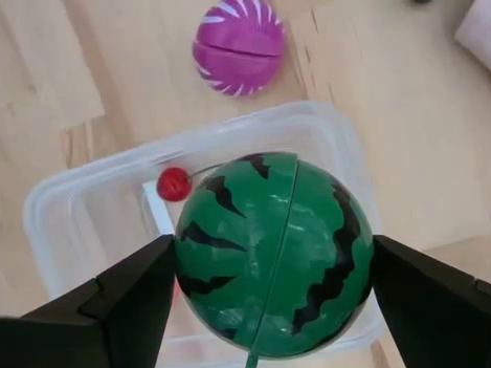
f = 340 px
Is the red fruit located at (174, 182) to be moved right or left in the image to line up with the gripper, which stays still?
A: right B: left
A: right
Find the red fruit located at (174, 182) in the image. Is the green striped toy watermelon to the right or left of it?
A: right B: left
A: right
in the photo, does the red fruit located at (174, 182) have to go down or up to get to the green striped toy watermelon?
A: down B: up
A: down
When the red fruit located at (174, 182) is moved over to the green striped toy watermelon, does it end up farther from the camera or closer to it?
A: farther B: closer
B: closer
